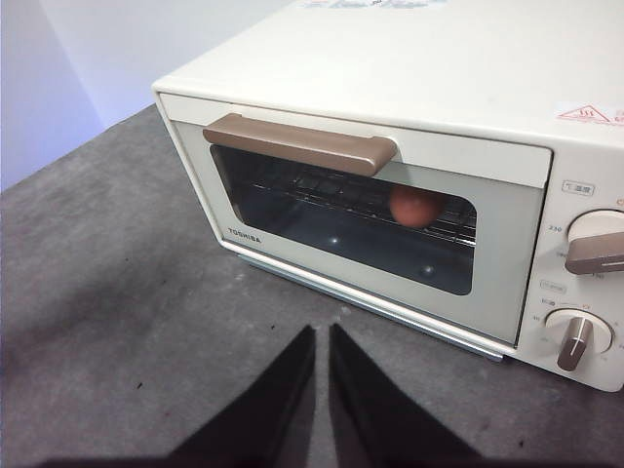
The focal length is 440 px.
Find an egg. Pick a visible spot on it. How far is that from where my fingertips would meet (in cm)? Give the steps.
Where the fingertips would meet: at (323, 338), depth ~ 12.3 cm
Egg: at (414, 207), depth ~ 29.2 cm
Forward = object depth - fingertip depth = 29.2 - 12.3 = 16.9 cm
Right of the fingertips ~ 6.2 cm
Down from the fingertips ~ -4.7 cm
Straight-line distance = sqrt(forward**2 + right**2 + down**2) = sqrt(16.9**2 + 6.2**2 + (-4.7)**2) = 18.6 cm
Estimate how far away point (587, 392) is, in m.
0.313
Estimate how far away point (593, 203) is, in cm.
21.0
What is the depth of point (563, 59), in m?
0.257
